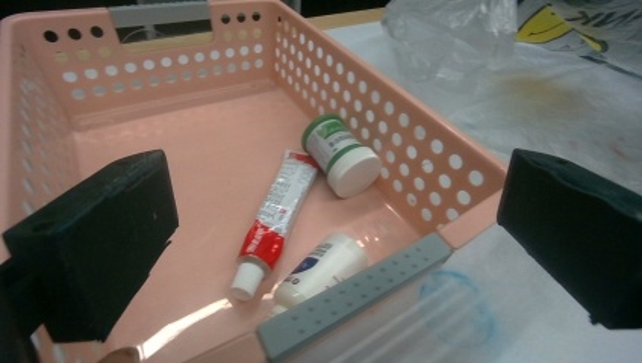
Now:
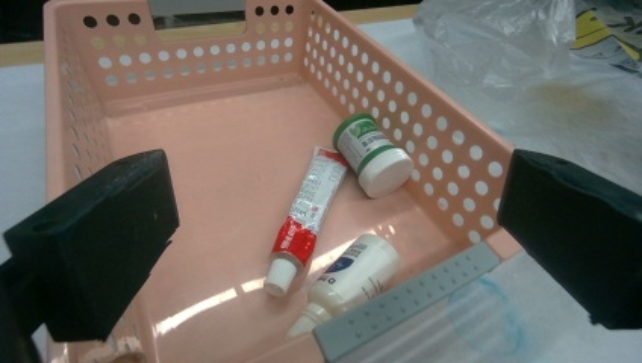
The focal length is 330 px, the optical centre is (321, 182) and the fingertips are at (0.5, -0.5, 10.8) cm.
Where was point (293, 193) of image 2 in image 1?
[262, 197]
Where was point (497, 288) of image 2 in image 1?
[468, 280]
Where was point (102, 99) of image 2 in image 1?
[68, 113]
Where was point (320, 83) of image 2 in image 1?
[291, 88]
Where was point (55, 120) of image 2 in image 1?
[4, 136]
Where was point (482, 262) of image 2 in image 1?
[432, 252]
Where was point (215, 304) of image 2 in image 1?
[183, 313]
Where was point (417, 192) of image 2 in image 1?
[387, 190]
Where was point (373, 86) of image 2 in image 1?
[339, 88]
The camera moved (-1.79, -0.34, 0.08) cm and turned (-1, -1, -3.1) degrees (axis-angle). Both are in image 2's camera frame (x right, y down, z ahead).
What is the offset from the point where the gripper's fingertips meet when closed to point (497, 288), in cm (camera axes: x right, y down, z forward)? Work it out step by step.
In image 1: (468, 280)
Lens distortion: small
Without the rotation = (468, 280) rotated by (1, 1, 3.1) degrees = (469, 282)
Shift in x = 469 - 497 = -28 px
Pixels from centre = 469 - 321 = 148 px
Depth = (focal length * move right - pixels from centre * move ahead) / shift = (330 * (-1.79) - 148 * 0.08) / (-28) = (-590.7 - 11.84) / (-28) = -602.54 / (-28) = 21.5 cm
Right of the camera: about 11.6 cm
Down from the camera: about 7.0 cm
From the fingertips = (right, down, depth) - fingertips = (11.6, 7.0, 21.5) - (0.5, -0.5, 10.8) = (11.1, 7.5, 10.7) cm
Is that point where the fingertips would close? no
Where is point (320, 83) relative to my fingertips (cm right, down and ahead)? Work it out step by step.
In image 1: (291, 88)
Lens distortion: small
Without the rotation = (291, 88) rotated by (1, 1, 3.1) degrees = (302, 81)
Shift in x = 302 - 320 = -18 px
Pixels from centre = 302 - 321 = -19 px
Depth = (focal length * move right - pixels from centre * move ahead) / shift = (330 * (-1.79) - (-19) * 0.08) / (-18) = (-590.7 - (-1.52)) / (-18) = -589.18 / (-18) = 32.7 cm
Right of the camera = (x - centre x) * depth / focal length = (320 - 321) * 32.7 / 330 = -0.1 cm
Down from the camera = (y - centre y) * depth / focal length = (83 - 182) * 32.7 / 330 = -9.8 cm
From the fingertips = (right, down, depth) - fingertips = (-0.1, -9.8, 32.7) - (0.5, -0.5, 10.8) = (-0.6, -9.3, 21.9) cm
Is that point where the fingertips would close? no
